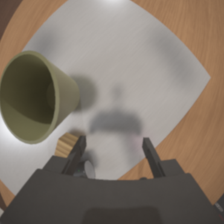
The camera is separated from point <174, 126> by 148 mm.
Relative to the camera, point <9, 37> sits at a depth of 136 mm.
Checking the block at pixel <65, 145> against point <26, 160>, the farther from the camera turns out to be point <26, 160>.
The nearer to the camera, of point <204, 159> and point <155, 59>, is point <155, 59>.
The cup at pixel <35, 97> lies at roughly 124 mm from the camera.
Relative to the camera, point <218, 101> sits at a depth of 140 mm.
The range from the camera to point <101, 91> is 145 mm.
